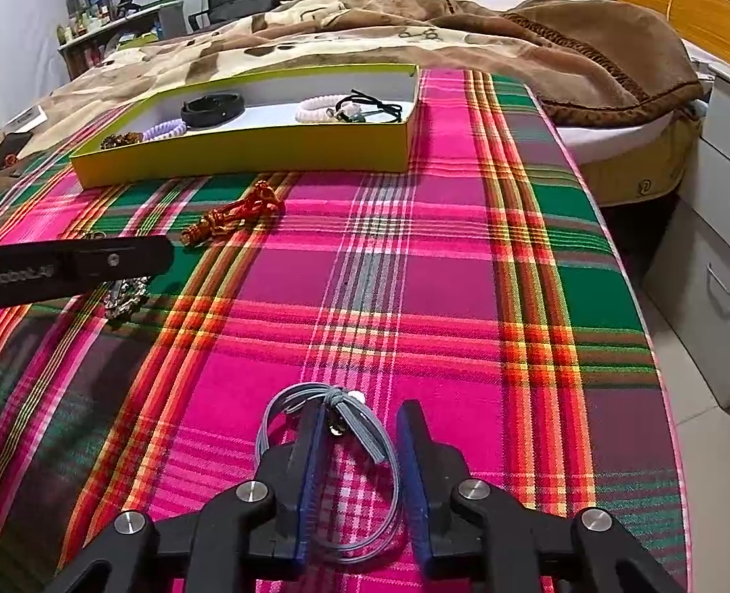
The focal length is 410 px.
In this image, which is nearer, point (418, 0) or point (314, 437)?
point (314, 437)

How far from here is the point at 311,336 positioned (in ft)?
0.51

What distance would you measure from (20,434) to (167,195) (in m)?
0.18

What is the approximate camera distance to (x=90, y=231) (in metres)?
0.23

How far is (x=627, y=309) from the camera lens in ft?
0.51

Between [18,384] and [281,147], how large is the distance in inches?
8.15

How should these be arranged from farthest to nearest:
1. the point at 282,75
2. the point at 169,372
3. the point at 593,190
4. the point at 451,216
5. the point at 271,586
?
the point at 593,190 → the point at 282,75 → the point at 451,216 → the point at 169,372 → the point at 271,586

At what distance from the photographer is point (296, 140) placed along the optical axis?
236mm

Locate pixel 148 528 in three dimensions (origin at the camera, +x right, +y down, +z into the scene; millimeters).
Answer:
(-41, 43, 59)

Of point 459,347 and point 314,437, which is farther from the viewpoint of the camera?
point 459,347

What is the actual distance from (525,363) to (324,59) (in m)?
0.74

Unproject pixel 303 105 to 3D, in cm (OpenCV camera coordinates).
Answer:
(-5.3, -16.7, 32.3)

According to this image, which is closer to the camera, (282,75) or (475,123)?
(475,123)

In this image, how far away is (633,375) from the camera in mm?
131

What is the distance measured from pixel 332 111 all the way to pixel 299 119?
0.123ft

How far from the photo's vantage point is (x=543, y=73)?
585 mm

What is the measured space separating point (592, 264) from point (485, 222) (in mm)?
59

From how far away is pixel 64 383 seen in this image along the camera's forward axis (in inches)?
5.67

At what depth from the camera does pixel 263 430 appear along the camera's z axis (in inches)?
4.85

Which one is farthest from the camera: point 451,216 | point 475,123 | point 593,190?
point 593,190

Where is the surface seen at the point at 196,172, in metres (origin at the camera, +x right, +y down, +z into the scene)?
(-0.120, -0.090, 0.263)

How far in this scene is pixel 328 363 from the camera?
0.484 ft

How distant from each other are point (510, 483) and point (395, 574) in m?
0.04
